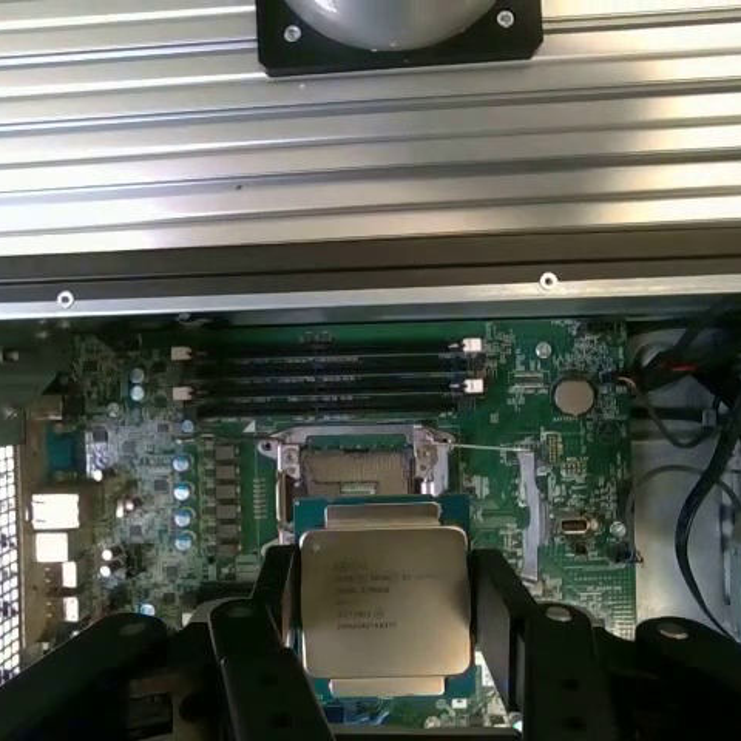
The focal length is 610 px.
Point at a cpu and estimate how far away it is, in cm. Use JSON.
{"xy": [385, 602], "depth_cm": 14.1}
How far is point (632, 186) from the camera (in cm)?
34.2
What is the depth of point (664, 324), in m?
0.331
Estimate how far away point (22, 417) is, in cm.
29.6
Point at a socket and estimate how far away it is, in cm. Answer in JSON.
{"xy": [357, 466], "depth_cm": 31.8}
